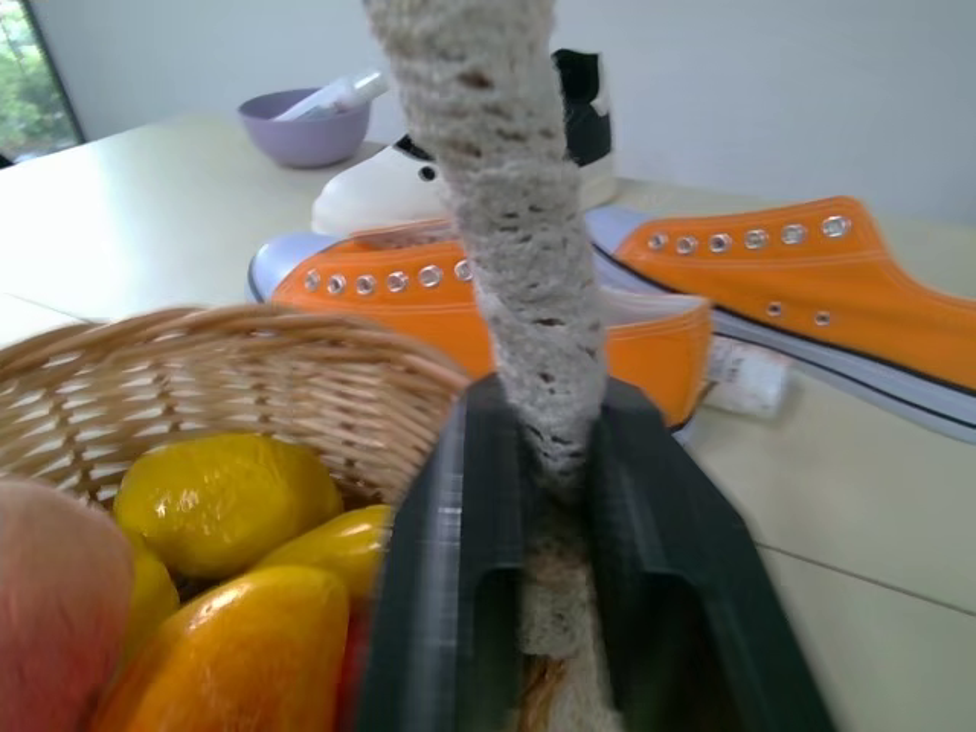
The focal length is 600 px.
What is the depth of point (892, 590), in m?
0.219
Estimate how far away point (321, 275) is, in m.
0.279
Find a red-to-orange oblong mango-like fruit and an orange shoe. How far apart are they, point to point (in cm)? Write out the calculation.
Red-to-orange oblong mango-like fruit: pixel (249, 656), depth ≈ 13.8 cm
Orange shoe: pixel (801, 281), depth ≈ 29.4 cm
Offset across the image ≈ 23.9 cm
Depth offset = 29.4 - 13.8 = 15.6 cm
Straight-line distance = √(offset across the image² + depth offset²) = √(23.9² + 15.6²) = 28.5 cm
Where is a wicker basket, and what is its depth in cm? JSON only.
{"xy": [93, 395], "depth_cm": 20.3}
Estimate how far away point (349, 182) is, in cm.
41.4
